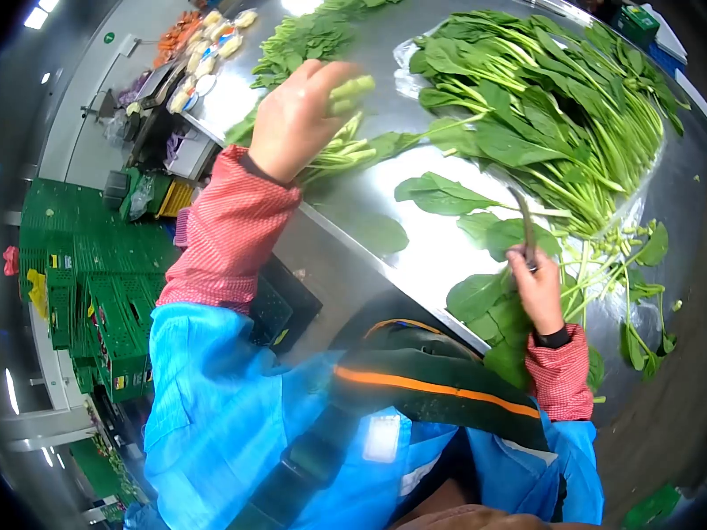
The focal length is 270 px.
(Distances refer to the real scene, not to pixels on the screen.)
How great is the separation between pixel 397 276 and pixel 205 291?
38.8 cm

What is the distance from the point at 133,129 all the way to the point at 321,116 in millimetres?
1679

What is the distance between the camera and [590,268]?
1.258ft

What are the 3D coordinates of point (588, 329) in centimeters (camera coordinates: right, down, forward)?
(46.5, 13.1, 37.6)

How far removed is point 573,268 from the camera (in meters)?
0.408

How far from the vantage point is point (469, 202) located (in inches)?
19.30

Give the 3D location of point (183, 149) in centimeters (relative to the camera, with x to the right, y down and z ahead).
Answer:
(-116.1, -77.2, 145.5)

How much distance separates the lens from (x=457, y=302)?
497 mm

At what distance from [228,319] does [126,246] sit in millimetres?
1771

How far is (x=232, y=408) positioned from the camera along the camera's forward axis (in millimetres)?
166

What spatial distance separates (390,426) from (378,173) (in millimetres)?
635

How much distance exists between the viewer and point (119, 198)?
1293mm

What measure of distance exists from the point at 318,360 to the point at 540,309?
27.2 centimetres

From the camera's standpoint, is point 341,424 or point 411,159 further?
point 411,159

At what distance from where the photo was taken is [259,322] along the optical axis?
1.572m

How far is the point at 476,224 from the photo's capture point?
48.6 centimetres

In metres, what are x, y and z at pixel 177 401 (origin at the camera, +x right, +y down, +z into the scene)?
(-0.142, 0.109, 0.163)

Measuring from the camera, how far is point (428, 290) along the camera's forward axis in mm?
529

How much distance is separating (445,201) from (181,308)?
493 millimetres
